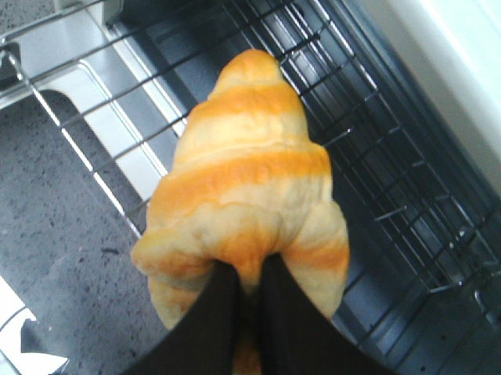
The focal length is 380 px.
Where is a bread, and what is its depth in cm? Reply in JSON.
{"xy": [244, 195], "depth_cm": 10.7}
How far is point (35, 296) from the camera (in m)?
0.208
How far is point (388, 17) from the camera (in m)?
0.092
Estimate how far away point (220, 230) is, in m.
0.103
